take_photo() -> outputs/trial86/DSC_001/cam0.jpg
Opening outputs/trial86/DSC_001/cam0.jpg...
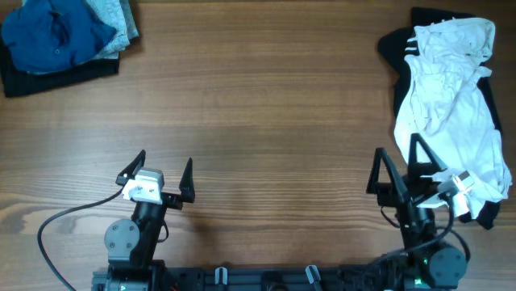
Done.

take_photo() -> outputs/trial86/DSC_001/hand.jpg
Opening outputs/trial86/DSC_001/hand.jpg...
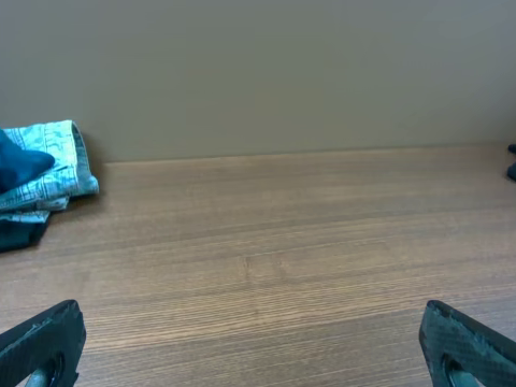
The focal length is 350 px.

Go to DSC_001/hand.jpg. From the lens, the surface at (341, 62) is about 22.7 inches away.
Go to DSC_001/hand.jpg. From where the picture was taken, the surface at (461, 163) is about 24.9 inches away.
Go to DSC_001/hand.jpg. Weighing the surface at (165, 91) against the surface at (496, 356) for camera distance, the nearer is the surface at (496, 356).
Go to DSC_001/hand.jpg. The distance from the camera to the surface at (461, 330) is 3.1 inches.
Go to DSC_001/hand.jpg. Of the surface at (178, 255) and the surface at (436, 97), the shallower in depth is the surface at (178, 255).
